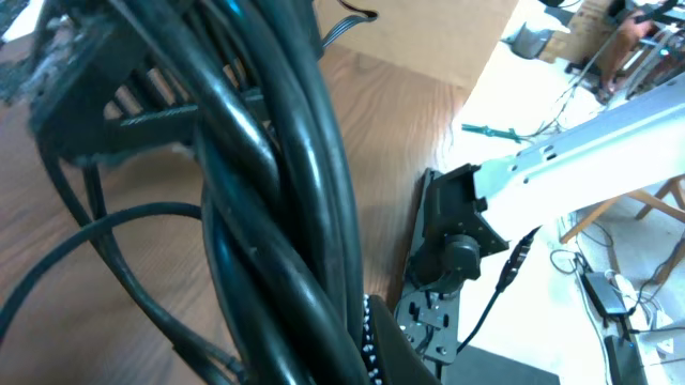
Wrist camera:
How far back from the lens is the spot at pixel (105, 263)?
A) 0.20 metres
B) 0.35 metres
B
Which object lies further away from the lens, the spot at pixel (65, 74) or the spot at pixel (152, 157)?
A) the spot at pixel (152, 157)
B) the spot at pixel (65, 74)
A
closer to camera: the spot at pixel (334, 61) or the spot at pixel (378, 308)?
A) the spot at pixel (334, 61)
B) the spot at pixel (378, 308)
B
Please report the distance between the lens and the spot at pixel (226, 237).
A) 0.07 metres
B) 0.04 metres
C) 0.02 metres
A
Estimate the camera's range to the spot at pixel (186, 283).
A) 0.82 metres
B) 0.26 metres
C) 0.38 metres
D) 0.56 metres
C
